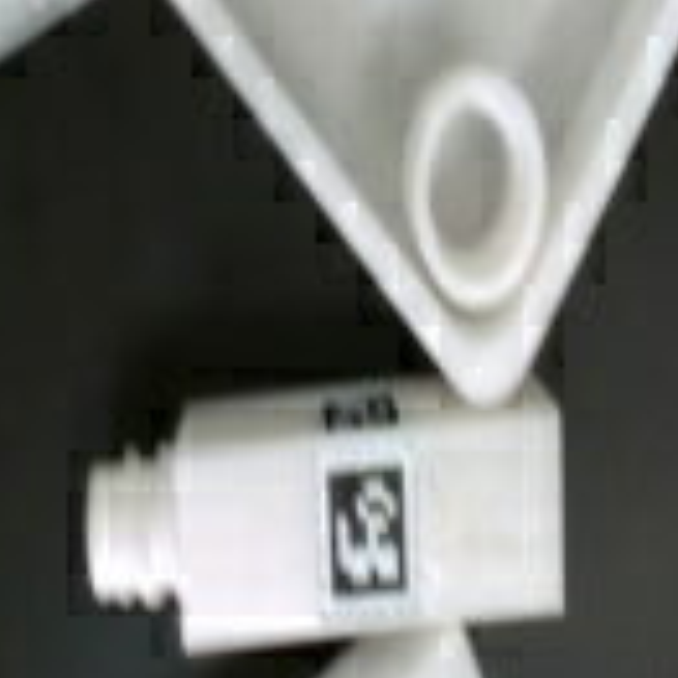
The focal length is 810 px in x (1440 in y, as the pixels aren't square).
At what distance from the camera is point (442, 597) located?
219 mm

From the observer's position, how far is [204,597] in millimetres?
216

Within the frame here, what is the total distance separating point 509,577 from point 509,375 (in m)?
0.031

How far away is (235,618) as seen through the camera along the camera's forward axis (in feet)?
0.713

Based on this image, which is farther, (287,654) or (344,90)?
(287,654)

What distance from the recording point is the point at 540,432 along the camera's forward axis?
21.5 centimetres

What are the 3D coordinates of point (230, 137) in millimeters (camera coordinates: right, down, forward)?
(-31, -33, 233)

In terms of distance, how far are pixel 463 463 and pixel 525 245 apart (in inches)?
1.39

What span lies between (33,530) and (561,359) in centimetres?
16.1

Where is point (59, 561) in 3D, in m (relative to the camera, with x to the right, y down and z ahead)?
(-0.085, 0.038, 0.245)

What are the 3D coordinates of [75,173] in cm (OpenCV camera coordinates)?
(-7.7, -2.7, 23.3)

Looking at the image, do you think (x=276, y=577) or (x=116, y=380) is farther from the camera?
(x=116, y=380)

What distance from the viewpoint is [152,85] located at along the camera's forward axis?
231mm

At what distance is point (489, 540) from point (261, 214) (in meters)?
0.082

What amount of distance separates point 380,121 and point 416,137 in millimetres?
20

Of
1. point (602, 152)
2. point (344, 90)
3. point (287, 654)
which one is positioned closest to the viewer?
point (602, 152)

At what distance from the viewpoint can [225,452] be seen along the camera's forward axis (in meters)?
0.213

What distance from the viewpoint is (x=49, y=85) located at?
22.9cm

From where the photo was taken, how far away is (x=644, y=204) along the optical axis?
241mm

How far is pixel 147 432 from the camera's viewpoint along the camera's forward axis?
24.2 cm

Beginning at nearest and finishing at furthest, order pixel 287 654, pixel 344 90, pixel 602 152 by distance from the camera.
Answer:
pixel 602 152
pixel 344 90
pixel 287 654

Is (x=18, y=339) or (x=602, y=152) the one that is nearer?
(x=602, y=152)

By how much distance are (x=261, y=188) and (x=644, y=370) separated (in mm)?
116
